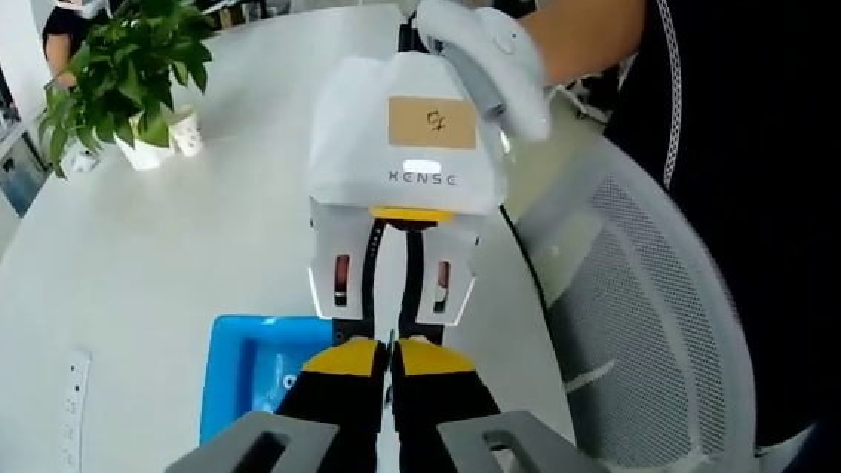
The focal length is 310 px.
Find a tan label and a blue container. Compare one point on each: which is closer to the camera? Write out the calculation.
Tan label: pixel (420, 122), depth ~ 8.5 cm
Blue container: pixel (258, 353), depth ~ 27.1 cm
Depths: 8.5 < 27.1
Answer: tan label
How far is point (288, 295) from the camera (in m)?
0.323
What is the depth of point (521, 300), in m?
0.307
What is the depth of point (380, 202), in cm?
9.0
